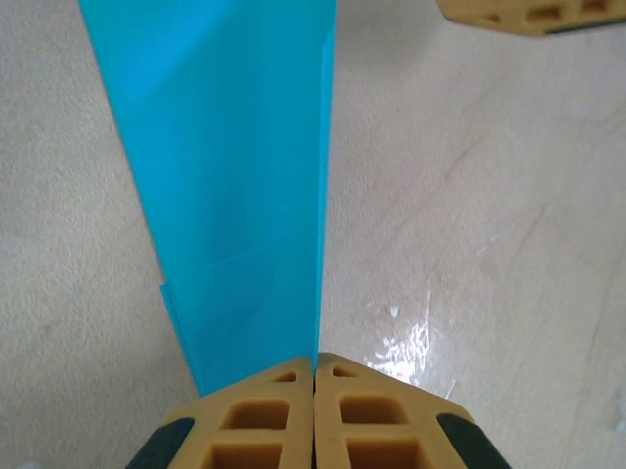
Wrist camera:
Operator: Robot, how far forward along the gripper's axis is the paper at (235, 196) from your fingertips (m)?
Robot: Estimated 0.048 m.
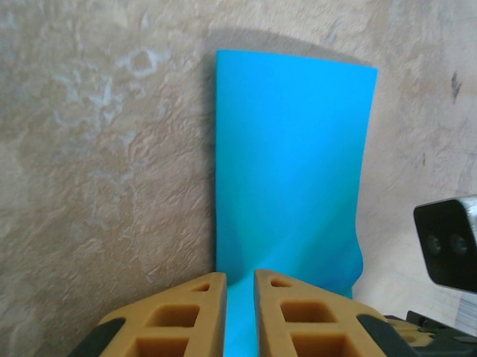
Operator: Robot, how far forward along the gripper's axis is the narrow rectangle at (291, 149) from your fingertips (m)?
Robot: Estimated 0.030 m.
